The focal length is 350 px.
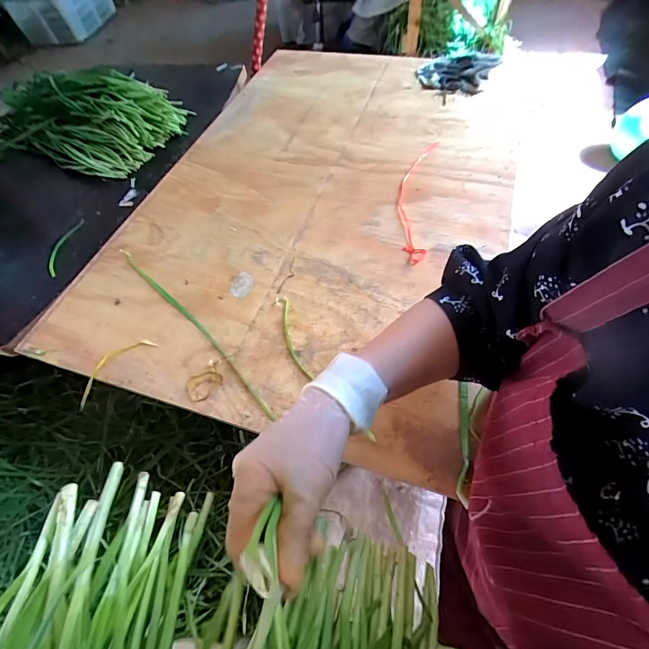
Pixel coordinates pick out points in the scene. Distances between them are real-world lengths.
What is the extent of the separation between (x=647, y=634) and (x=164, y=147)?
3.075 feet

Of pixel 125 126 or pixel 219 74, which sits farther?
pixel 219 74

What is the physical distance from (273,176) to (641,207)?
57.9 cm

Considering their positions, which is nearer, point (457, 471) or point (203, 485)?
point (457, 471)

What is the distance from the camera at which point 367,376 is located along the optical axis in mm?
248

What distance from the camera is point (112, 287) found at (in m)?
0.534

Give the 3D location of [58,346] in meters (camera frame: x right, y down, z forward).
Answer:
(-0.360, 0.031, 0.488)

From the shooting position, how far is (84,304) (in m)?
0.526

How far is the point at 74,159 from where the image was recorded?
0.733m

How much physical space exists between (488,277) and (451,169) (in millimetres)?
428

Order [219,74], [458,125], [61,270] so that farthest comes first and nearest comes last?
[219,74], [458,125], [61,270]

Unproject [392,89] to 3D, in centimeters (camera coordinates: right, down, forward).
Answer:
(15.6, -53.5, 81.7)

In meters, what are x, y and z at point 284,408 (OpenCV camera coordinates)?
(-0.046, 0.098, 0.411)

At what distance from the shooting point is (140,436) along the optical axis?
86.9 centimetres

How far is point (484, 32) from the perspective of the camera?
2.049 metres

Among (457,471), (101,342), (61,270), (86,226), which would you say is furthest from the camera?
(86,226)

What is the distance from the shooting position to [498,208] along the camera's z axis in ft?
1.848

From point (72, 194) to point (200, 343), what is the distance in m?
0.496

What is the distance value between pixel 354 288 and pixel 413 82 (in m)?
0.628

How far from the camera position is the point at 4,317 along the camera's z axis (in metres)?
0.546

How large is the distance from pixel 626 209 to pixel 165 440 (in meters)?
0.915

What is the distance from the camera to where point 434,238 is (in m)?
0.536

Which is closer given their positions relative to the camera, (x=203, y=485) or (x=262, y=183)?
(x=262, y=183)
